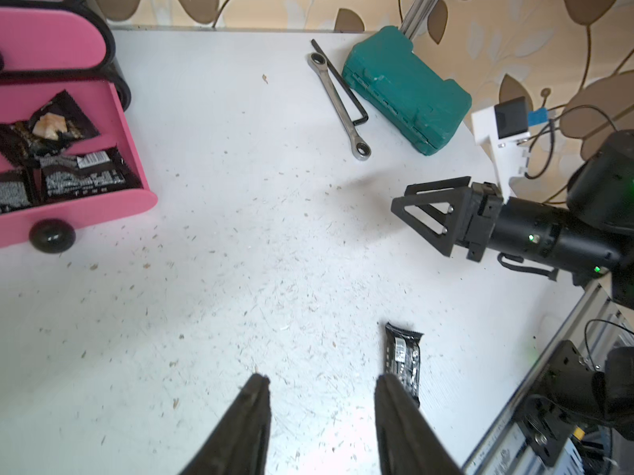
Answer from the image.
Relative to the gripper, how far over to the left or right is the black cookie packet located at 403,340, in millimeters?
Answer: 100 mm to the right.
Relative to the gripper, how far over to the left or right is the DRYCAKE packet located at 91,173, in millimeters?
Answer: 237 mm to the left.
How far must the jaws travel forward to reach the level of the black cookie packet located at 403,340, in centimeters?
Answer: 18.0 cm.
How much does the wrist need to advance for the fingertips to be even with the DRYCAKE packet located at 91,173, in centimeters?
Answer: 20.7 cm.
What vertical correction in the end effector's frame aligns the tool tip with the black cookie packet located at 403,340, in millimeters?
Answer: 174 mm down.
